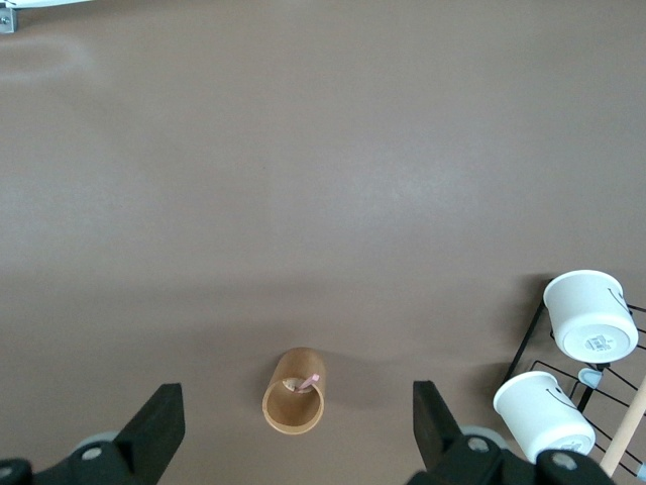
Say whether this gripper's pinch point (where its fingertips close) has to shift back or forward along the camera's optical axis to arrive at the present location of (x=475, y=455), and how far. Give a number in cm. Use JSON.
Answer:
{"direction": "back", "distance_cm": 6.5}

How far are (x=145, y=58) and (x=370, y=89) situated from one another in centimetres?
36.6

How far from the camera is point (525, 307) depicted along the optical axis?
0.627 m

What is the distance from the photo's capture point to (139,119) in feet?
2.083

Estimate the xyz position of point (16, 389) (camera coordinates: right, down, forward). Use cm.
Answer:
(-53.3, 25.1, 66.8)

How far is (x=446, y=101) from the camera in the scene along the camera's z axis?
613 millimetres

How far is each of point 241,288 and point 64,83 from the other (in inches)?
17.49

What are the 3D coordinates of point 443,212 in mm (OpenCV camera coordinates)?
(189, -50, 624)

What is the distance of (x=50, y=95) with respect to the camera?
63.7cm

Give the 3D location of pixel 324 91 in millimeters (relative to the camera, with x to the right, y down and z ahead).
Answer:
(-1, -243, 620)

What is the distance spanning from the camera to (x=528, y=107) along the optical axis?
0.609m

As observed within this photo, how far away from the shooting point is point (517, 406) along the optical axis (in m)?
0.522

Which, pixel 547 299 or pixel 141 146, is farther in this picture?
pixel 141 146

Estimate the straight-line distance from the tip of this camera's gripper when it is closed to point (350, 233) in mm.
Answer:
477

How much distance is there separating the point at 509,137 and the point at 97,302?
2.386 feet

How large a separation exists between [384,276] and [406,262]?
4.2 cm

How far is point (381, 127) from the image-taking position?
0.620 metres

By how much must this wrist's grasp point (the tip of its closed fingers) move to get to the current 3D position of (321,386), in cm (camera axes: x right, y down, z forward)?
(0.5, 14.3, 39.3)

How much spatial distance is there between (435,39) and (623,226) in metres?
0.419

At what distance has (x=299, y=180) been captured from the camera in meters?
0.630

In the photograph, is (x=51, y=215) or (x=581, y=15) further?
(x=51, y=215)

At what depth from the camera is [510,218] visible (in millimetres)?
620

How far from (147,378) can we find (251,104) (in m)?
0.489

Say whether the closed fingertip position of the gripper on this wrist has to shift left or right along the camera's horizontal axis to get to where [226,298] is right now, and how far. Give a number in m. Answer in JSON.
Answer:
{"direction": "left", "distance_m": 0.153}
